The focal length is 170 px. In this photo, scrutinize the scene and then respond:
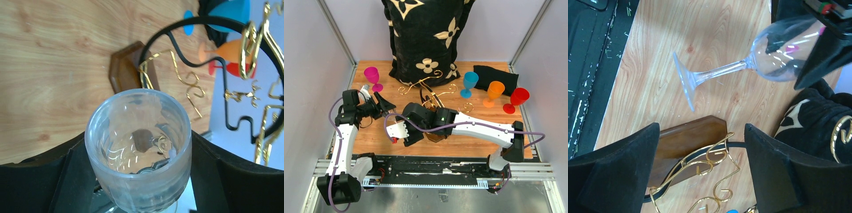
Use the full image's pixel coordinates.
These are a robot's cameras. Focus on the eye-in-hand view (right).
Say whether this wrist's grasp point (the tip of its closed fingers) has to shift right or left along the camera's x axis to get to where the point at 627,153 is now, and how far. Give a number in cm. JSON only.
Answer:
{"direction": "left", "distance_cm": 3.7}

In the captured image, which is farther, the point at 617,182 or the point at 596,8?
the point at 596,8

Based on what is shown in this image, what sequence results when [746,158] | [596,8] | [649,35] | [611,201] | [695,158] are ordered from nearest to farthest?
1. [611,201]
2. [596,8]
3. [649,35]
4. [695,158]
5. [746,158]

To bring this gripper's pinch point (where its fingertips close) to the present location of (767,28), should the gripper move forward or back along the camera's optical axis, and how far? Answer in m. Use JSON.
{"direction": "forward", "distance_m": 0.041}

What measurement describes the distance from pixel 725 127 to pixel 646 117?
188 mm

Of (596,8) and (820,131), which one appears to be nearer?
(596,8)

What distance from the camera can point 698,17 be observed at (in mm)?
351

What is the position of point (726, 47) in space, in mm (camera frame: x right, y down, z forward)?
(40, -132, 396)

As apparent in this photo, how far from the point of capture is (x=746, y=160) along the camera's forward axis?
515 mm

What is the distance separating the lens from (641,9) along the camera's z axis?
0.301 meters

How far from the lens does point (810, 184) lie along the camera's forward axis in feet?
0.181

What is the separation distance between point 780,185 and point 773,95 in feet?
1.506

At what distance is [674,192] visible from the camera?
1.376 ft

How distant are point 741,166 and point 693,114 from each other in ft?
0.769

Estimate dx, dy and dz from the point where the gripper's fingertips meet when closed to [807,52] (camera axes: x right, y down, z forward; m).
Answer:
(0.105, -0.072, 0.021)

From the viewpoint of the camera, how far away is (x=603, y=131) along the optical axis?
316mm

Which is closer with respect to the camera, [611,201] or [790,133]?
[611,201]

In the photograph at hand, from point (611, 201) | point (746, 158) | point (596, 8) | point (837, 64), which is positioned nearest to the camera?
point (611, 201)

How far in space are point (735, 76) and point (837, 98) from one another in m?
0.318

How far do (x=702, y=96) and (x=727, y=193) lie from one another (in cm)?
31.0

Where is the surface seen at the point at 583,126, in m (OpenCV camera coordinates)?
(-0.221, 0.038, 0.301)

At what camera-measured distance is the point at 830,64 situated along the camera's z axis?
162 mm

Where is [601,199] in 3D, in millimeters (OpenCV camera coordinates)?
(-45, 39, 71)

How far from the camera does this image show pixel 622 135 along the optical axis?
33.3cm

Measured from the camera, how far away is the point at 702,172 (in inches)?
17.29

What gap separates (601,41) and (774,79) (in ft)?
0.919

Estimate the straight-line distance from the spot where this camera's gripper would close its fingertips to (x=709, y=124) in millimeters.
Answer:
257
